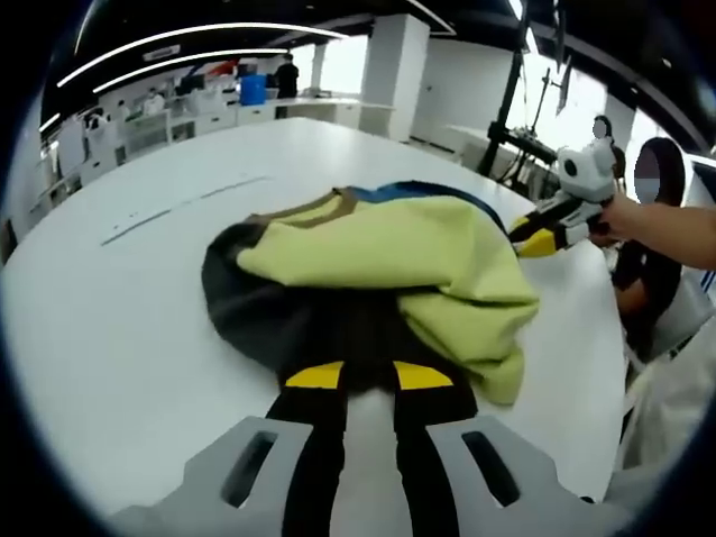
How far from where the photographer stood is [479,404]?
0.116m

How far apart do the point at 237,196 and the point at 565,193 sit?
1.458 feet

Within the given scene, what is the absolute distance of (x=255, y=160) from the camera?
39.2cm

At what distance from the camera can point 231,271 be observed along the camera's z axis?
159 millimetres

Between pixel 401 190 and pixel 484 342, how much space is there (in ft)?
0.796

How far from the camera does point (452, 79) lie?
10.518 feet

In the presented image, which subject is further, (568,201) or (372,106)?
(372,106)

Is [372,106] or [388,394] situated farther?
[372,106]

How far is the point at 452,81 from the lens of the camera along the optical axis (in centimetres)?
323.4

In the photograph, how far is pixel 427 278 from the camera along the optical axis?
0.446ft

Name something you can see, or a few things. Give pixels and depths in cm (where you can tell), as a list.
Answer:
- garment (369, 279): 13.8 cm
- white table (122, 301)

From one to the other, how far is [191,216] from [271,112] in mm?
2212

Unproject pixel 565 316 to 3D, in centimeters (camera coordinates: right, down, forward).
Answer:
(21.7, 5.2, 17.7)

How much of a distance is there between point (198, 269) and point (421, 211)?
0.636ft

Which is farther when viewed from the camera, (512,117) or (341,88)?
(341,88)

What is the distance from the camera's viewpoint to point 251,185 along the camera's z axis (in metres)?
0.306

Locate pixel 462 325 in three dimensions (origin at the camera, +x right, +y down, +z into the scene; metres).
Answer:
(0.058, 0.032, 0.122)

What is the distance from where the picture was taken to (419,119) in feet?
13.448
